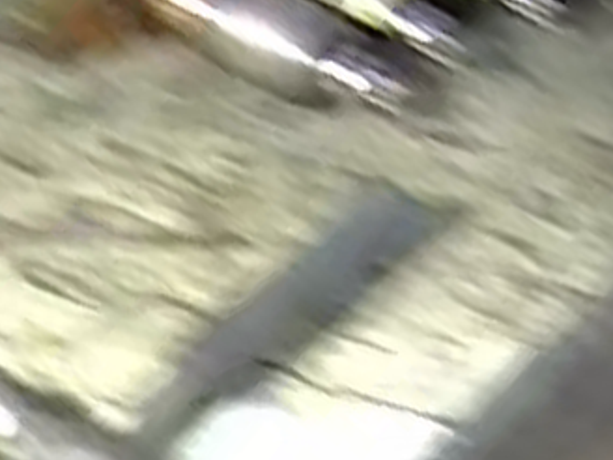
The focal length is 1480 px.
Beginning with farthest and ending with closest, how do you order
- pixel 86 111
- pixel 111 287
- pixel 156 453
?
pixel 86 111 > pixel 111 287 > pixel 156 453

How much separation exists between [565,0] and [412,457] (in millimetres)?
333

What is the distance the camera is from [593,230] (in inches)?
30.23

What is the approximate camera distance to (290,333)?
0.678 m

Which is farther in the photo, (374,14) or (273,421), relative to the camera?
(374,14)

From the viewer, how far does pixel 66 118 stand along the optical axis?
2.545 ft

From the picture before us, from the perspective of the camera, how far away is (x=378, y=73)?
0.796 meters

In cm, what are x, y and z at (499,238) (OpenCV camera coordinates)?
(9.7, 0.4, 75.6)

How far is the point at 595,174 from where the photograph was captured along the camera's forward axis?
79.8 centimetres

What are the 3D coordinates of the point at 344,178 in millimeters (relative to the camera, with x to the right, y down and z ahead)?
(19, -26, 765)

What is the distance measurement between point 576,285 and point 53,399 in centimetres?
26.6

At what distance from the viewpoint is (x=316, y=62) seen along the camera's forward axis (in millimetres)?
783

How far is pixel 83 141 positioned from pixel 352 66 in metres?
0.148

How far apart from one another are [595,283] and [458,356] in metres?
0.091

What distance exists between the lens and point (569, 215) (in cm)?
77.5

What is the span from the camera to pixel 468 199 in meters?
0.772

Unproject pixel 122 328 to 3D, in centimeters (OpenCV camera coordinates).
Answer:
(-8.5, 4.5, 68.0)

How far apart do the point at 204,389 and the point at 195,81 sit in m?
0.227

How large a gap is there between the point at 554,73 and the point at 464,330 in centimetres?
20.9

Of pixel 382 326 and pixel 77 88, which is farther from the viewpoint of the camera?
pixel 77 88

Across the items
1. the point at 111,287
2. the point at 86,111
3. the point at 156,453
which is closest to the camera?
the point at 156,453

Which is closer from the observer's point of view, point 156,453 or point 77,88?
point 156,453

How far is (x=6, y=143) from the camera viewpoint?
759 mm
